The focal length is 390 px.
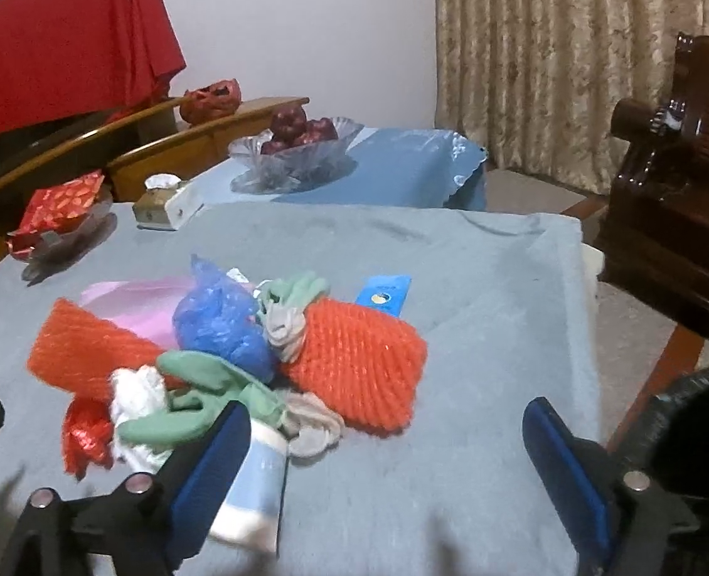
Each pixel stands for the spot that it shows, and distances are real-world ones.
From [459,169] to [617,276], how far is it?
2.395 feet

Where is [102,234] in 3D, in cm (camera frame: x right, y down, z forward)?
(-53.0, -11.3, 67.9)

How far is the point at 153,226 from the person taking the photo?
25.08 inches

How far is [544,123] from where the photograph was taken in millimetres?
1867

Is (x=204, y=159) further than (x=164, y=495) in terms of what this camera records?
Yes

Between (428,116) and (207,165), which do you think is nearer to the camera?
(207,165)

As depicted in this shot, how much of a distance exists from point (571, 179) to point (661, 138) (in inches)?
41.65

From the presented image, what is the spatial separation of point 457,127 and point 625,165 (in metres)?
1.55

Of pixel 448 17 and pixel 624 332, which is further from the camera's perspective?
pixel 448 17

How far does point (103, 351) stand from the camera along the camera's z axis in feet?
0.78

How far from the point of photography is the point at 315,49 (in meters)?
1.76

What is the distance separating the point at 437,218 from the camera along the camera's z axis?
1.548ft

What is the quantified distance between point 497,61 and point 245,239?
2120 mm

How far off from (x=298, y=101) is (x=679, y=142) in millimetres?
1589

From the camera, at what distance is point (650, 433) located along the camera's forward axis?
0.18m

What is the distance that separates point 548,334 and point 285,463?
8.69 inches

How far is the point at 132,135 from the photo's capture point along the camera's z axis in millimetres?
1133

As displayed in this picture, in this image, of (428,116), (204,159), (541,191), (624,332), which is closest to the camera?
(624,332)

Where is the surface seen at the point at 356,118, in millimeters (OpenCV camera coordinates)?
(-4, -992, 2115)

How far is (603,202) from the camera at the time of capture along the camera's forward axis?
1.71m

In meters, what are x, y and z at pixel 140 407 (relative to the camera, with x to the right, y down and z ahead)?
(-0.157, 0.084, 0.239)

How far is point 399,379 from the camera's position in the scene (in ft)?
0.78

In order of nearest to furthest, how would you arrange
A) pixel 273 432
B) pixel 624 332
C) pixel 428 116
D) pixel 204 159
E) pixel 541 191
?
1. pixel 273 432
2. pixel 624 332
3. pixel 204 159
4. pixel 541 191
5. pixel 428 116
